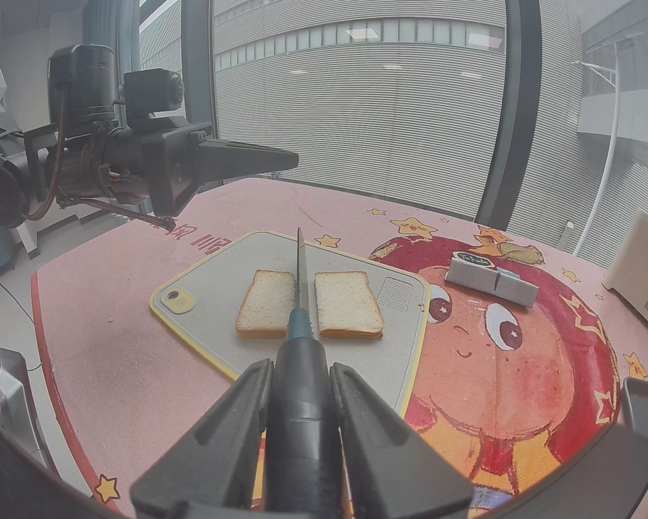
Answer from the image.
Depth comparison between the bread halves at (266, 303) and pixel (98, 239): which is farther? Pixel (98, 239)
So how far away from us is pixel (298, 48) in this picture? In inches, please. 28.6 inches
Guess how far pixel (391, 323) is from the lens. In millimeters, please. 201 millimeters
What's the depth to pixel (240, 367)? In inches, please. 6.0 inches
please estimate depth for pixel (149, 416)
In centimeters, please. 11.0 centimeters
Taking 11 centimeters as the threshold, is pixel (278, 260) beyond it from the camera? Yes
